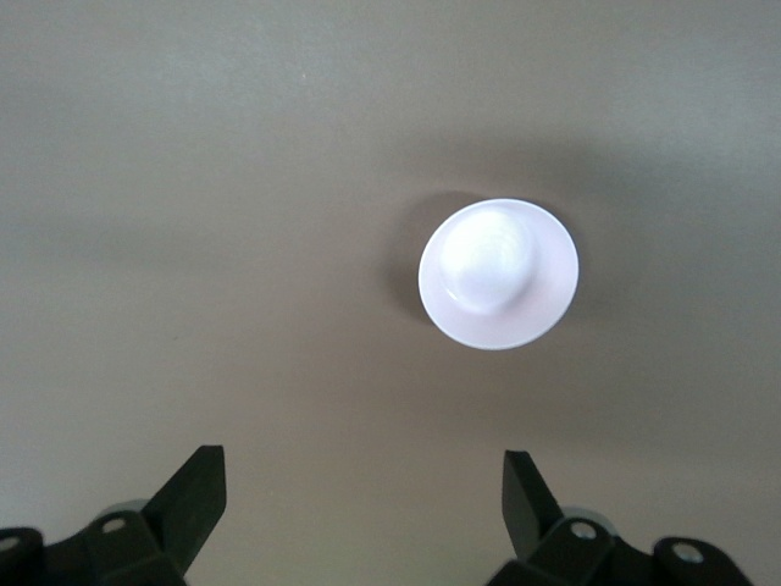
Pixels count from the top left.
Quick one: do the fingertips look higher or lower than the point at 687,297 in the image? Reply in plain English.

In the image, the fingertips appear lower than the point at 687,297.

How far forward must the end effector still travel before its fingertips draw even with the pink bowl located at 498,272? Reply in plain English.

The gripper's remaining advance to be level with the pink bowl located at 498,272 is 9.7 in.

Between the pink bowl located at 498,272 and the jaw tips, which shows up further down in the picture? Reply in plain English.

In the picture, the jaw tips appear further down.

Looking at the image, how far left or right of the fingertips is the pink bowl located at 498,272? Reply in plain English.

The lateral offset of the pink bowl located at 498,272 from the gripper fingertips is 3.9 in to the right.

